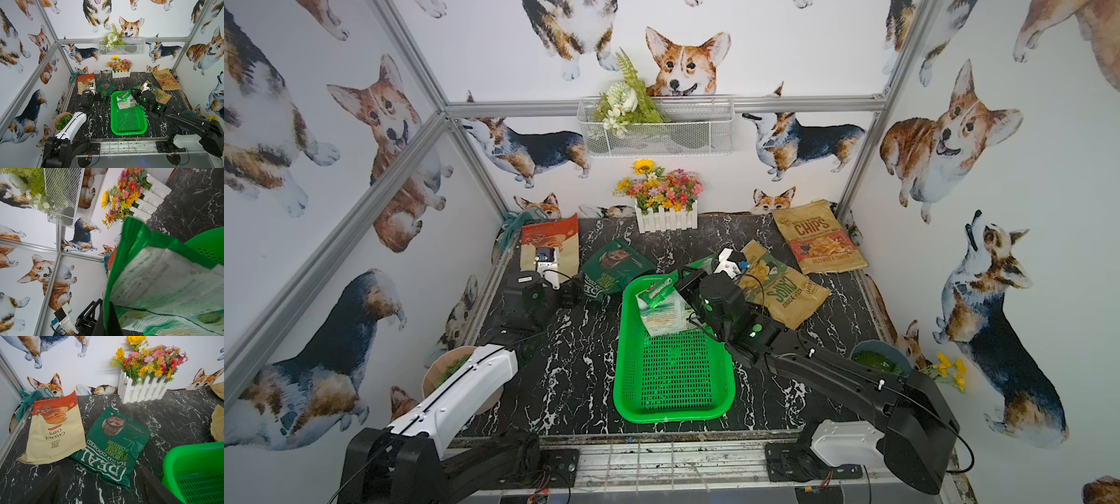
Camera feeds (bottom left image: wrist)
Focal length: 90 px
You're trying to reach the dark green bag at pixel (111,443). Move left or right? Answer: right
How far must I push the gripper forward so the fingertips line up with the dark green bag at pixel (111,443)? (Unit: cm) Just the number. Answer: 16.5
